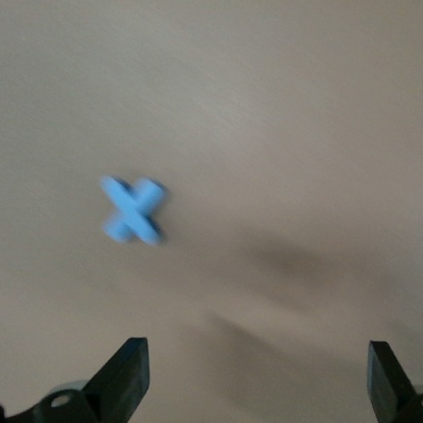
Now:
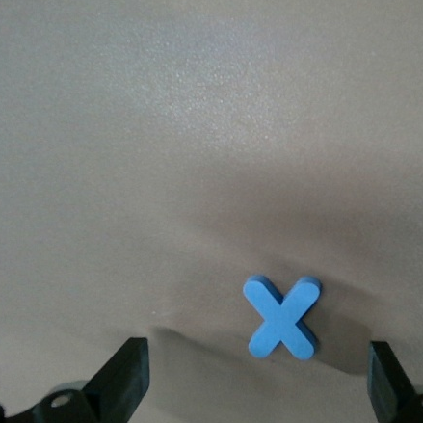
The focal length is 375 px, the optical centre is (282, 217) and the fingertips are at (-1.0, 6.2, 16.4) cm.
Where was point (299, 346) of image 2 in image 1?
[147, 233]
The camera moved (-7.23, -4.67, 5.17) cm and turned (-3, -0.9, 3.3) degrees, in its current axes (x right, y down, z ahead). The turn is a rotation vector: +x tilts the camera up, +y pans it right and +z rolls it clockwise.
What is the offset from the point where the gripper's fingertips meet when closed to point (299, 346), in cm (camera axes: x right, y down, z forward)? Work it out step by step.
Same point in image 1: (147, 233)
Lens distortion: small
Corrected for the turn = (147, 233) rotated by (3, 0.9, -3.3) degrees = (154, 221)
Disparity in x = 154 - 299 = -145 px
Pixels from centre = 154 - 282 = -128 px
Depth = (focal length × move right - pixels from centre × move ahead) / disparity = (375 × (-7.23) - (-128) × 5.17) / (-145) = (-2711.25 - (-661.76)) / (-145) = -2049.49 / (-145) = 14.1 cm
Right of the camera = (x - centre x) × depth / focal length = (299 - 282) × 14.1 / 375 = 0.6 cm
Down from the camera = (y - centre y) × depth / focal length = (346 - 217) × 14.1 / 375 = 4.9 cm
Offset = (right, down, depth) - fingertips = (0.6, 4.9, 14.1) - (-1.0, 6.2, 16.4) = (1.6, -1.3, -2.3) cm
Is that point where the fingertips would close? maybe
